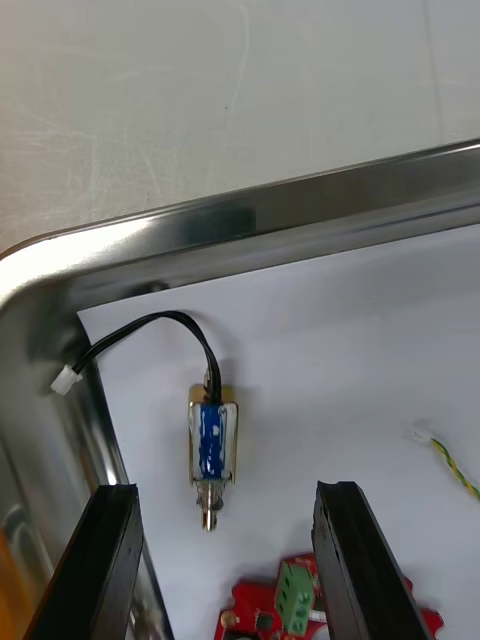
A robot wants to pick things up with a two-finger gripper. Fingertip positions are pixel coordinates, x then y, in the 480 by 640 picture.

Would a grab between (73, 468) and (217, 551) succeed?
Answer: No

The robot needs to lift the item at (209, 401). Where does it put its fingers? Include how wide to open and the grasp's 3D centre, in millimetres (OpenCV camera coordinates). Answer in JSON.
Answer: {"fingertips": [[158, 432], [267, 432]], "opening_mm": 38, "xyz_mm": [-6, 43, 137]}

